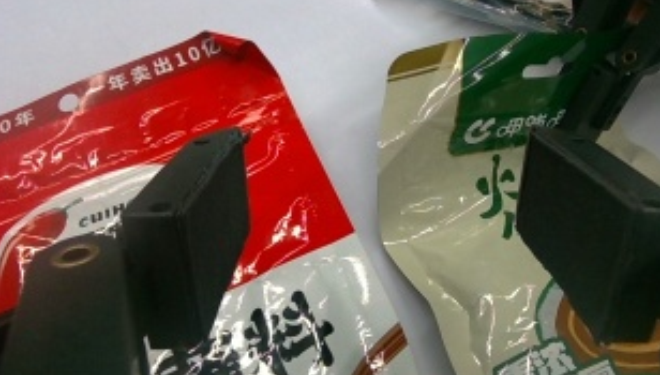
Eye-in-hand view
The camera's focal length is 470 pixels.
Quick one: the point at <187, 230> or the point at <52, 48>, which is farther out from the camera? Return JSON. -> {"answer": "point at <52, 48>"}
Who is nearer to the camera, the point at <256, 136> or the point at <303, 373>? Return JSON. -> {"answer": "point at <303, 373>"}
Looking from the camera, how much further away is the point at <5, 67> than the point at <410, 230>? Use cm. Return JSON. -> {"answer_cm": 6.7}
